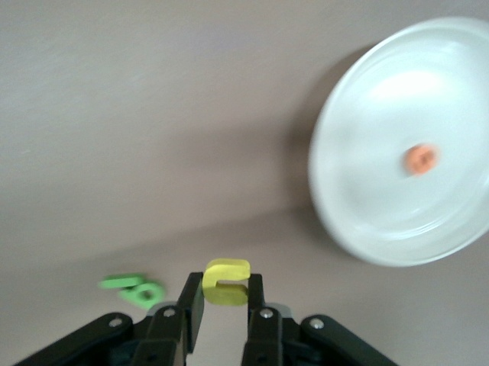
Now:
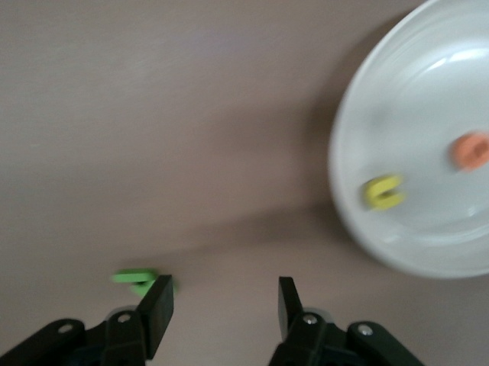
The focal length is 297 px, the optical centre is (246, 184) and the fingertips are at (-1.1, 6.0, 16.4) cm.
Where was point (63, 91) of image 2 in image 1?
[60, 98]
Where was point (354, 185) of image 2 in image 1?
[329, 189]
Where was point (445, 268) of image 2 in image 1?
[402, 258]
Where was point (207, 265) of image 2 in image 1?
[194, 267]
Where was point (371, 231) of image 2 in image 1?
[344, 228]
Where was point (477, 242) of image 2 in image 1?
[425, 236]
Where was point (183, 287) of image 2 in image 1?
[170, 290]
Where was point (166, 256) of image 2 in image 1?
[154, 260]
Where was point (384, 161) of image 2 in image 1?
[352, 168]
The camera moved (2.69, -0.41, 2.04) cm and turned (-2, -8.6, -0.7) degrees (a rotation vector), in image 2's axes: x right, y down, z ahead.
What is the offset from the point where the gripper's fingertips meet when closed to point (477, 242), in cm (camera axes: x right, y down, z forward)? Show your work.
Match in image 1: (425, 236)
Lens distortion: small
Corrected for the turn = (425, 236) rotated by (2, 8.6, 0.7) degrees = (490, 233)
Disparity in x = 490 - 477 = 13 px
Pixels from centre = 490 - 246 = 244 px
Depth = (focal length * move right - pixels from centre * move ahead) / disparity = (297 * 2.69 - 244 * 2.04) / 13 = (798.93 - 497.76) / 13 = 301.17 / 13 = 23.2 cm
Right of the camera: about 18.3 cm
Down from the camera: about 4.7 cm
Offset = (right, down, depth) - fingertips = (18.3, 4.7, 23.2) - (-1.1, 6.0, 16.4) = (19.4, -1.3, 6.8) cm
Would the fingertips close on that exact spot? no
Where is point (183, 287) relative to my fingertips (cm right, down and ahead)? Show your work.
Match in image 1: (170, 290)
Lens distortion: small
Corrected for the turn = (170, 290) rotated by (2, 8.6, 0.7) degrees = (216, 275)
Disparity in x = 216 - 183 = 33 px
Pixels from centre = 216 - 246 = -30 px
Depth = (focal length * move right - pixels from centre * move ahead) / disparity = (297 * 2.69 - (-30) * 2.04) / 33 = (798.93 - (-61.2)) / 33 = 860.13 / 33 = 26.1 cm
Right of the camera = (x - centre x) * depth / focal length = (183 - 246) * 26.1 / 297 = -5.5 cm
Down from the camera = (y - centre y) * depth / focal length = (287 - 184) * 26.1 / 297 = 9.1 cm
Offset = (right, down, depth) - fingertips = (-5.5, 9.1, 26.1) - (-1.1, 6.0, 16.4) = (-4.4, 3.1, 9.7) cm
Would the fingertips close on that exact spot? no
